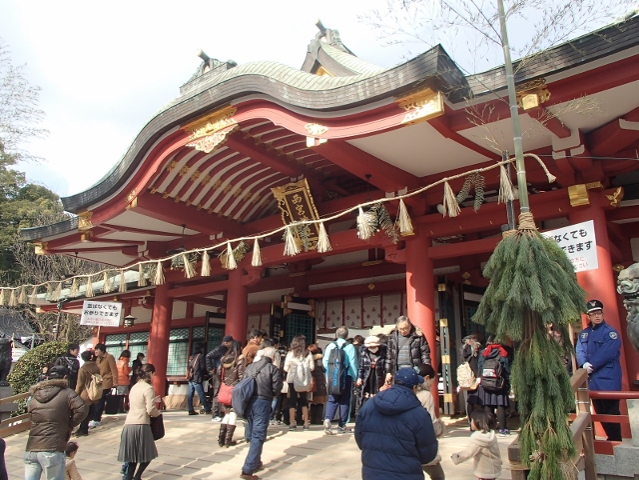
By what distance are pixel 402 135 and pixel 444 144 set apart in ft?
2.35

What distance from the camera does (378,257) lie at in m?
11.2

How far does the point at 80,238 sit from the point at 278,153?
19.6 feet

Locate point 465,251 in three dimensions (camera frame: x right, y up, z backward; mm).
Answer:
(2278, -179, -7934)

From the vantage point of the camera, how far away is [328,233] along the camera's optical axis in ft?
31.8

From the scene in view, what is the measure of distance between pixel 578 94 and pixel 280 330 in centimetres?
771

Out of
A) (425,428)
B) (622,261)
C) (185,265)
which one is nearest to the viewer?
(425,428)

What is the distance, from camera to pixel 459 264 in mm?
10094

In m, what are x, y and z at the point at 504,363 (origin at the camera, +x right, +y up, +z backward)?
(2.32, -1.55, -6.38)

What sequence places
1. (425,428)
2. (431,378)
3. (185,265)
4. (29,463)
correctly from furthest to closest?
(185,265), (431,378), (29,463), (425,428)

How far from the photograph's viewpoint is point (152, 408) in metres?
5.40

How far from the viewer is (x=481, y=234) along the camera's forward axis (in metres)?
9.56

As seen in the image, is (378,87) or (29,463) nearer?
(29,463)

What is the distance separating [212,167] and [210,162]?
166 millimetres

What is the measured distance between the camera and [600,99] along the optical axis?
6.02 m

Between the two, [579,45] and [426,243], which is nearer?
[579,45]

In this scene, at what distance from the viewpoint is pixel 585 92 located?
5.78 meters

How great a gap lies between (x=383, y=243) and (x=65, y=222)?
774 centimetres

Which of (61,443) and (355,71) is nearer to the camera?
(61,443)

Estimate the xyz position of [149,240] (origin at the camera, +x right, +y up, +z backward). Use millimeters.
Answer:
(-4201, -12, -12570)

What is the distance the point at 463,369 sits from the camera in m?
6.80

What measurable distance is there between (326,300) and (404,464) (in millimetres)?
9259

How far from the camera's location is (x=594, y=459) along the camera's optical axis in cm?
450
